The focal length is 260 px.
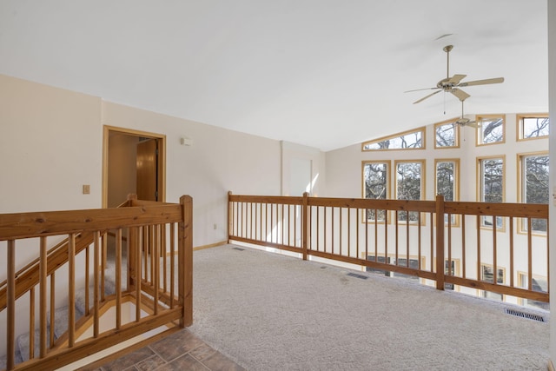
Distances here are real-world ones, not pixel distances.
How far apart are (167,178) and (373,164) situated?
6.04 metres

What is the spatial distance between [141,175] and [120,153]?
1.42m

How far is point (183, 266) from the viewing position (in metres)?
2.01

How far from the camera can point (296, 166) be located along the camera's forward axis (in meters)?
7.02

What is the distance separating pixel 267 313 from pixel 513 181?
6998 mm

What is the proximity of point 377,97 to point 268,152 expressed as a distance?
8.35 feet

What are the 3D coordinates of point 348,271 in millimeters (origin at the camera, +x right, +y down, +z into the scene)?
(890, 1082, 3287)

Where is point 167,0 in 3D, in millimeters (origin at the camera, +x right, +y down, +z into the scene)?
(-892, -1491, 2105)

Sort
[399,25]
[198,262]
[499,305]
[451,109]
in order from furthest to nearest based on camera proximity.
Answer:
[451,109]
[198,262]
[399,25]
[499,305]

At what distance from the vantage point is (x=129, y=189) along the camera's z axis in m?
5.14

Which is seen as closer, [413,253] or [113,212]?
[113,212]

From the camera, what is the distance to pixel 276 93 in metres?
4.02

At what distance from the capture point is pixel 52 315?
1.74 meters

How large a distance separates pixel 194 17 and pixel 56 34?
3.87 feet

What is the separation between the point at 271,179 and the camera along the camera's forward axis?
243 inches

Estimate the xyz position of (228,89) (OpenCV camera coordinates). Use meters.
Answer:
(-0.70, -1.35, 3.65)

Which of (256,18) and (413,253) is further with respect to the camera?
(413,253)

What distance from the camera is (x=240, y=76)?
3.39 m

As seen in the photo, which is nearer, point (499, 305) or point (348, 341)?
point (348, 341)

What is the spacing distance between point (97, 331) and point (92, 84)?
270cm

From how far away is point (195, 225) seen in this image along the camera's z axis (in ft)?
14.5

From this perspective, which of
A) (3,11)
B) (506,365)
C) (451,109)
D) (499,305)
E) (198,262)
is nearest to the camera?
(506,365)

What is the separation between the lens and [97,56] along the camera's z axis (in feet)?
8.48
